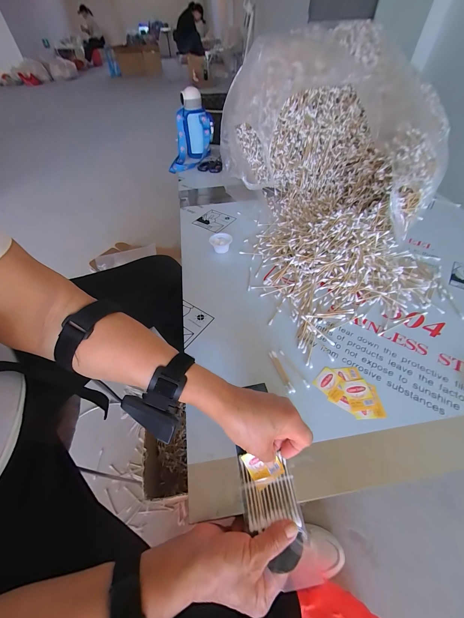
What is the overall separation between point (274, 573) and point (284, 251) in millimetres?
506

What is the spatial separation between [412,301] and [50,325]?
56.8cm

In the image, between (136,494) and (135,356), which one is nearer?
(135,356)

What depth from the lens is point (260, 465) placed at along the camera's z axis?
0.295 meters

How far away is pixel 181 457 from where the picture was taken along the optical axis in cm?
65.4

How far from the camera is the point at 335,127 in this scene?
0.624 meters

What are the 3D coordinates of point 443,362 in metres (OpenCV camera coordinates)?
(0.339, 0.086, 0.378)

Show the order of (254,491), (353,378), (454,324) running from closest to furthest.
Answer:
(254,491) → (353,378) → (454,324)

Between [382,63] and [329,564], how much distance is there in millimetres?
1201

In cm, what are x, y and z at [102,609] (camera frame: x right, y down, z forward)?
(-10.2, 23.8, 18.7)

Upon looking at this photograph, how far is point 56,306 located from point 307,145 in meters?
0.720

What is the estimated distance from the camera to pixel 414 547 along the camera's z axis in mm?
559

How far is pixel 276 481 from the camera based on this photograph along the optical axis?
28.6 cm

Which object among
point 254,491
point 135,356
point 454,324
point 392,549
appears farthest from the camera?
point 392,549

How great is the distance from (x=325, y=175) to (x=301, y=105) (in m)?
0.189

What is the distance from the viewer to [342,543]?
1.886 ft

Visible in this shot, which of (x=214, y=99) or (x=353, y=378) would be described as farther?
(x=214, y=99)

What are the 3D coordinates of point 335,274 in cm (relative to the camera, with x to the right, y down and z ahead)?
(20.9, -6.9, 47.8)

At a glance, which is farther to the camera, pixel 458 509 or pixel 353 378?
pixel 458 509

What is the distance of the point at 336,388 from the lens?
36.0 cm

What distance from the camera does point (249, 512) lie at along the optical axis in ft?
0.888

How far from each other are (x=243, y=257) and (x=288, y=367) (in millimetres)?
286

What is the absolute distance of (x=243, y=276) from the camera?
52.9cm
